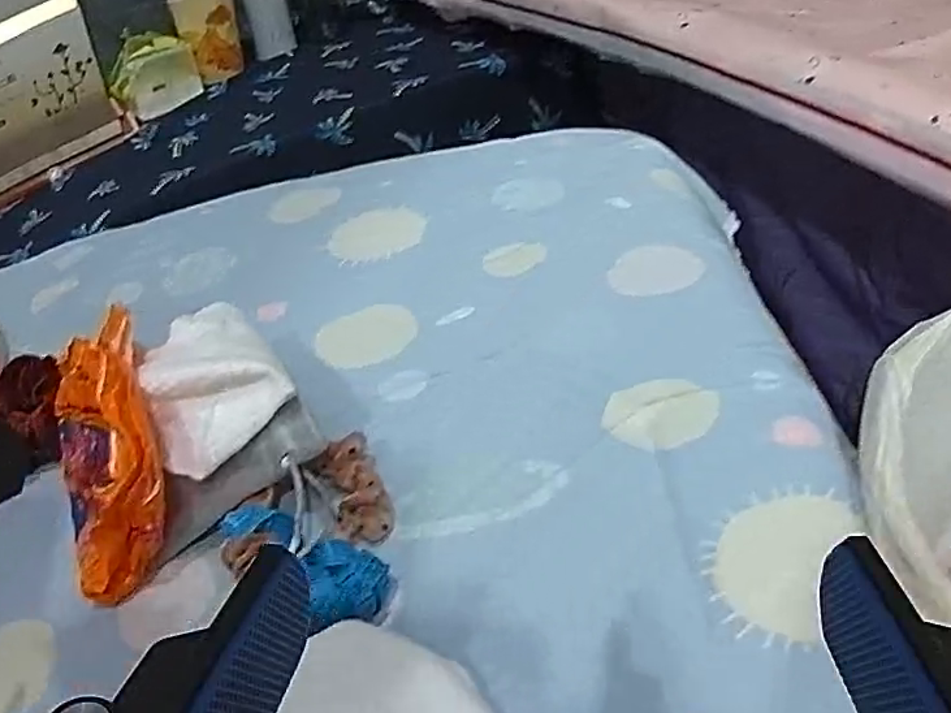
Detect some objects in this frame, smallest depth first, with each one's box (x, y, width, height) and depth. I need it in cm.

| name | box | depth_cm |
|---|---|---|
| blue scrunchie | [215, 505, 179, 126] | 25.6 |
| orange plastic bag | [55, 304, 112, 302] | 27.3 |
| white cloth | [138, 303, 157, 177] | 30.0 |

